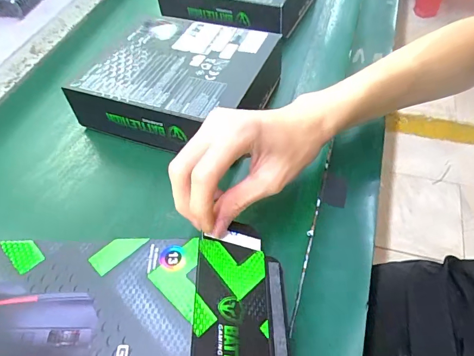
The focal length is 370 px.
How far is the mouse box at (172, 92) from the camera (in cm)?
40.6
